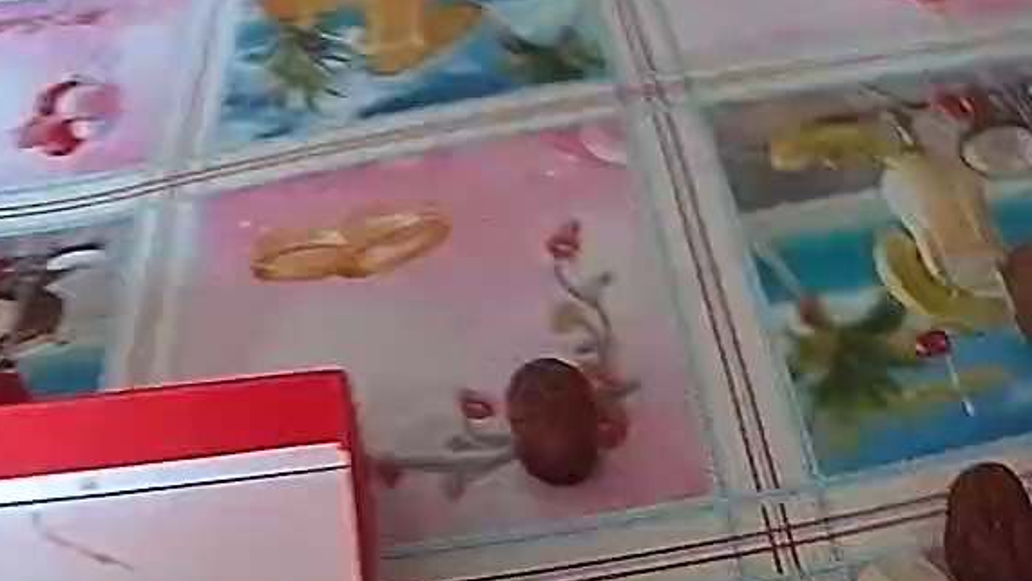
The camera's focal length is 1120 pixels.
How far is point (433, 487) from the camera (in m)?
0.229
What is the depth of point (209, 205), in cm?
30.5
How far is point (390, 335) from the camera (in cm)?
26.0
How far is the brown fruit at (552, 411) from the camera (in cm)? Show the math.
True span ≈ 2.5 cm
Endpoints: (552, 359), (552, 484)
Span in the image = 484 − 359 = 125 px
Distance from the camera = focal length × true span ÷ span in the image = 1120 × 2.5 ÷ 125 = 22.4 cm
